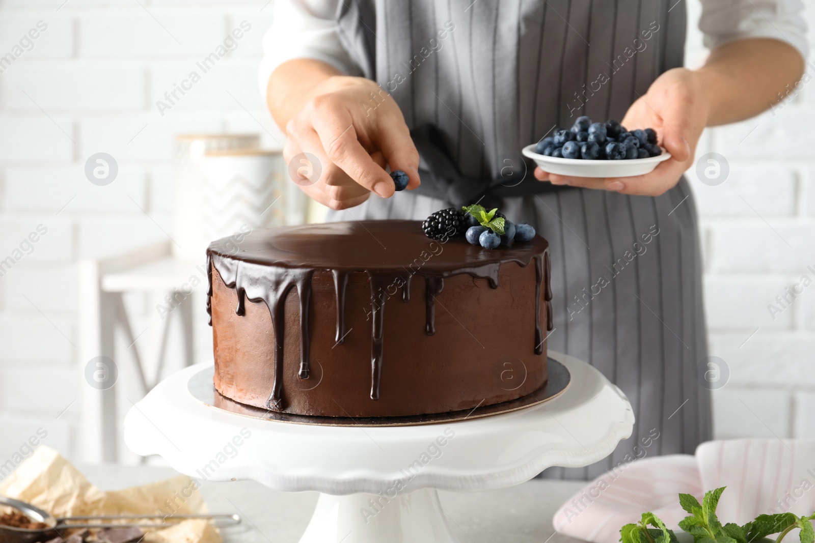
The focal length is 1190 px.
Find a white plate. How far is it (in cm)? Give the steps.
Position in the image: (595, 164)
Edges: (523, 154), (667, 160)
Size in the image = √((667 - 523)² + (160 - 154)²) = 144 px
Real size ≈ 10.6 cm
Distance from the camera = focal length × real size / size in the image = 1190 × 10.6 / 144 = 87.6 cm
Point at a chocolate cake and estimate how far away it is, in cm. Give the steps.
Position in the image: (376, 321)
Edges: (210, 313), (549, 323)
Size in the image = √((549 - 210)² + (323 - 313)²) = 339 px
Real size ≈ 21.4 cm
Distance from the camera = focal length × real size / size in the image = 1190 × 21.4 / 339 = 75.1 cm
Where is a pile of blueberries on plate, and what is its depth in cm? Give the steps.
Position in the image: (600, 142)
Edges: (538, 142), (655, 142)
Size in the image = 655 - 538 = 117 px
Real size ≈ 8.8 cm
Distance from the camera = focal length × real size / size in the image = 1190 × 8.8 / 117 = 89.5 cm
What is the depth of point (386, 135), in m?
0.844
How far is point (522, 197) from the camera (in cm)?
100.0
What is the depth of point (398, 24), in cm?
98.8
